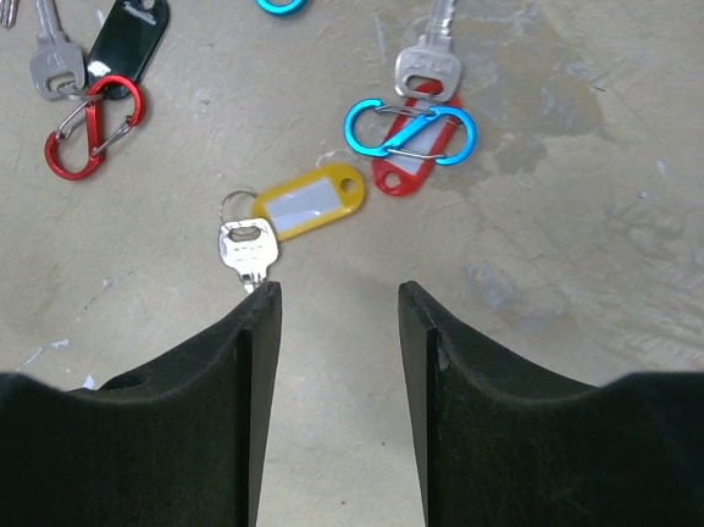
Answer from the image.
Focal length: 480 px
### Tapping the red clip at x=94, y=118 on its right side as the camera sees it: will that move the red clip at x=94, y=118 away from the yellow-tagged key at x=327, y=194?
yes

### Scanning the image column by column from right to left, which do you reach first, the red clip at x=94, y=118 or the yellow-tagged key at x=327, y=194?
the yellow-tagged key

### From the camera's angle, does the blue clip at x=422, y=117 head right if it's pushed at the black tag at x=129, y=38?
no

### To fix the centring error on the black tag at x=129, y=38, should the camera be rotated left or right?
left

